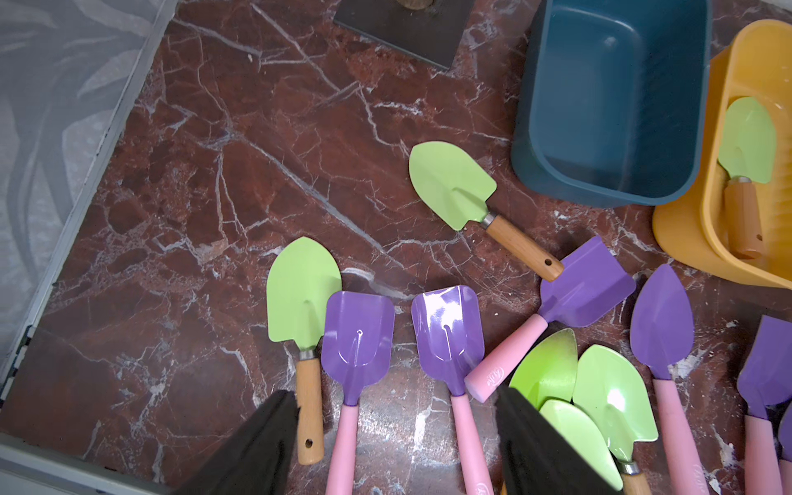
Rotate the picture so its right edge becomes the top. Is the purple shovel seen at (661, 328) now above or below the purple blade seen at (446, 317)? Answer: above
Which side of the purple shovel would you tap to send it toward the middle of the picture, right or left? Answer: right
